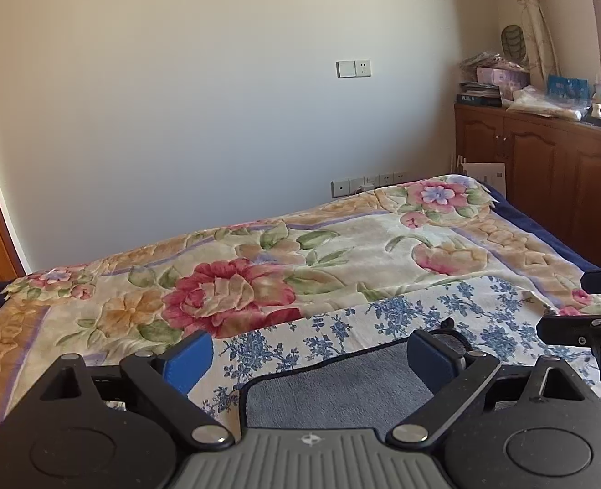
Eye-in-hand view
(1) Where in the image can you see a floral blanket? Write "null" for anything that's not in the picture.
Solution: (264, 259)
(2) In three-dimensional space, how far apart are the spot at pixel (200, 267) and the grey-blue towel at (332, 392) (inches)? Digits only. Write "null" for anything that's not in the picture.
Solution: 18
